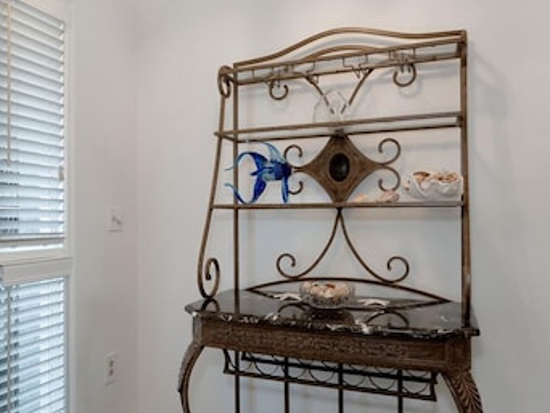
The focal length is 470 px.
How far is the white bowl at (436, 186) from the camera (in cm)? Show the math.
Opposite edges: (402, 185), (464, 186)
Physical size ≈ 21.9 cm
Size in pixels = √((464 − 402)² + (186 − 185)²) = 62 px
Distance = focal length × physical size / size in pixels = 470 × 21.9 / 62 = 166.0 cm
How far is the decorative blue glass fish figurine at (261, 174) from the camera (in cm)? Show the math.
Opposite edges: (225, 184), (290, 184)
Physical size ≈ 27.2 cm
Size in pixels = 290 − 225 = 65 px
Distance = focal length × physical size / size in pixels = 470 × 27.2 / 65 = 196.7 cm
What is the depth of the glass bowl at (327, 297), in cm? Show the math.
Opposite edges: (300, 295), (354, 295)
Physical size ≈ 20.6 cm
Size in pixels = 354 − 300 = 54 px
Distance = focal length × physical size / size in pixels = 470 × 20.6 / 54 = 179.3 cm
